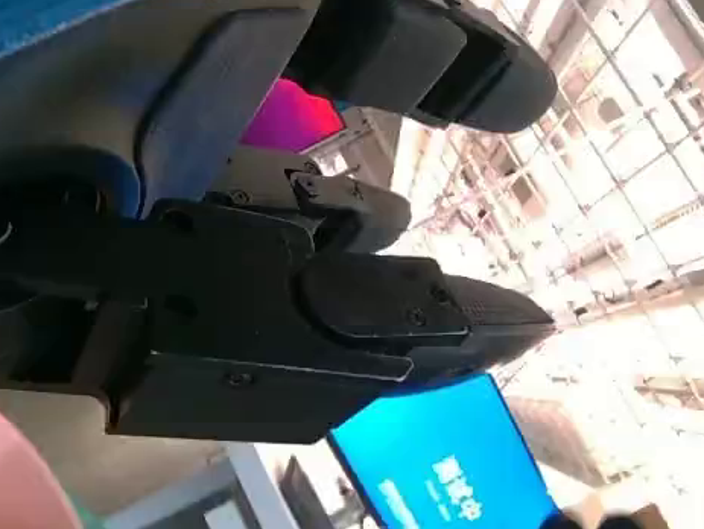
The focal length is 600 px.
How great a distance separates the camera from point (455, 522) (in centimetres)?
116.6

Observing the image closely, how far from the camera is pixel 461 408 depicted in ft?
3.737

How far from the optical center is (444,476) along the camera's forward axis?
1.150 meters

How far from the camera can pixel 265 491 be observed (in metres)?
0.988

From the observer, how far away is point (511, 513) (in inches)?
46.65

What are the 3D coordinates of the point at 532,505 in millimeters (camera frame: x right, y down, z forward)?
(359, 480, 1192)

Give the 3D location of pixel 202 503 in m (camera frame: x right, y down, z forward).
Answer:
(-0.288, 0.462, 1.119)

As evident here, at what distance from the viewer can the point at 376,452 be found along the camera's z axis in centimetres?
111.2

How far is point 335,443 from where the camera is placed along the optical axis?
3.608 feet

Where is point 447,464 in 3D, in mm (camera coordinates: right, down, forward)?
(183, 385, 1148)

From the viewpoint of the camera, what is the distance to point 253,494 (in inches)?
38.96

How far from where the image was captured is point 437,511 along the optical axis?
1.155 metres
